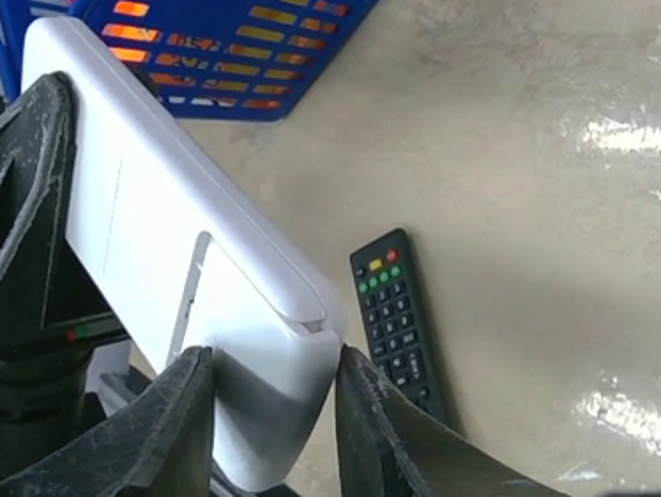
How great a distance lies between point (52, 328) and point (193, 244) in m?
0.092

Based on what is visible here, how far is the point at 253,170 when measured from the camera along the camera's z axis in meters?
0.579

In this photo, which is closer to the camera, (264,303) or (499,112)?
(264,303)

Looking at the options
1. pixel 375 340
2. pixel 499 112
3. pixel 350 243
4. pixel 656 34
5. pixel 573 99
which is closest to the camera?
pixel 656 34

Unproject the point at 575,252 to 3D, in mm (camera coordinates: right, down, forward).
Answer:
(129, 2, 376)

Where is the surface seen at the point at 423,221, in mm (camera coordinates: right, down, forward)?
(58, -17, 451)

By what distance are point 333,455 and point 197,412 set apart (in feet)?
1.354

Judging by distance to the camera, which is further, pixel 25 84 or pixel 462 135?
pixel 462 135

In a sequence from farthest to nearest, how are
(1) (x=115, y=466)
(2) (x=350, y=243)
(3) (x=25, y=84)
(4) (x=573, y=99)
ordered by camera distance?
(2) (x=350, y=243) → (4) (x=573, y=99) → (3) (x=25, y=84) → (1) (x=115, y=466)

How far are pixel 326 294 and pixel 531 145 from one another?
0.976ft

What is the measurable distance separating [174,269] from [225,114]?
37.6cm

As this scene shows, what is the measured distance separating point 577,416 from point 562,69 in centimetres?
18.5

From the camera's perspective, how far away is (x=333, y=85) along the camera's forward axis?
51.6cm

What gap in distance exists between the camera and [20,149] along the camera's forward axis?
18.7 cm

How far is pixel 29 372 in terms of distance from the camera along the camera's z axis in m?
0.251

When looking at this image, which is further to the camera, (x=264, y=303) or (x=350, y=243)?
(x=350, y=243)

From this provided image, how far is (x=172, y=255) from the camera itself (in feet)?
0.493

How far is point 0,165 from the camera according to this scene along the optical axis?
20.3 centimetres

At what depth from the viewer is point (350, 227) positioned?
1.626 feet

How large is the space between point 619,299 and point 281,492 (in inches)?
12.09

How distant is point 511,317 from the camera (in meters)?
0.401

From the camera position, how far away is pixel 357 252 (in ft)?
1.547

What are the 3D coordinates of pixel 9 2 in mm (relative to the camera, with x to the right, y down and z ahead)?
(-223, -171, 472)
